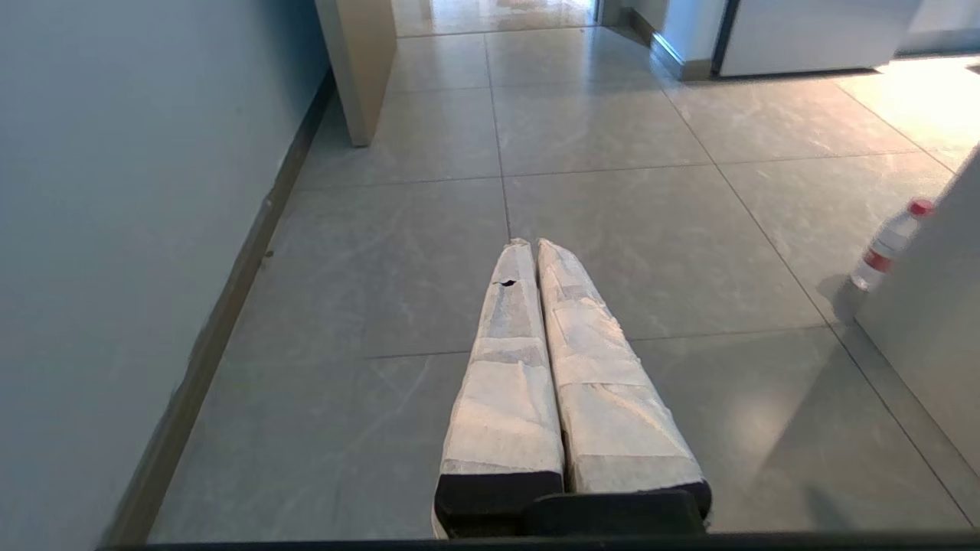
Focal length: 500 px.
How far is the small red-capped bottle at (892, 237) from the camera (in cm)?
96.4
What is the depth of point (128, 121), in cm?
76.9
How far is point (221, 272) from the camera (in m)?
1.02
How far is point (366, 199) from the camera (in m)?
1.36
